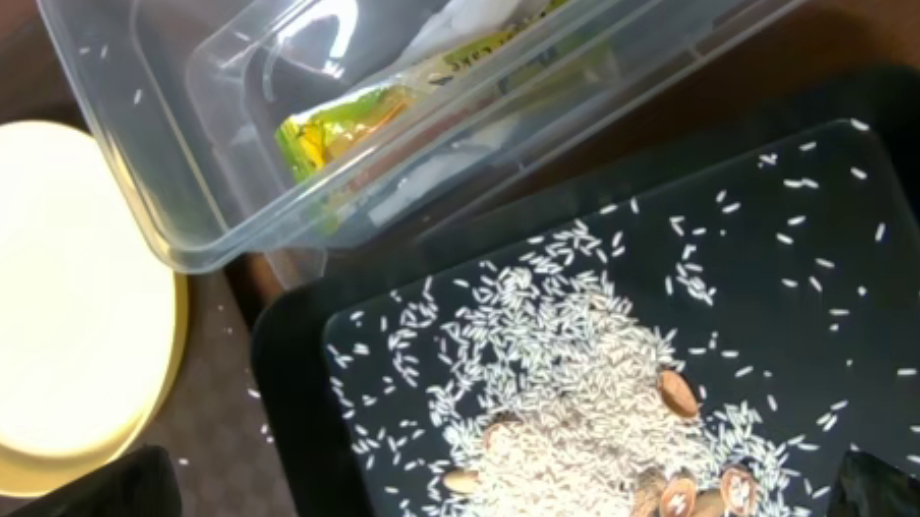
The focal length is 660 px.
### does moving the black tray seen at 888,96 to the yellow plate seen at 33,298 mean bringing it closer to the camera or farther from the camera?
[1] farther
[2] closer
[1]

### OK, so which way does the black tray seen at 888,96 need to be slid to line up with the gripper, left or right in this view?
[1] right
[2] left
[2]

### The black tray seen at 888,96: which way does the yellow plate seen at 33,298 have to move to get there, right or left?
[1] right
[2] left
[1]

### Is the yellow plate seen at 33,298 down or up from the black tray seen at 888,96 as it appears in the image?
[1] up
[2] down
[2]

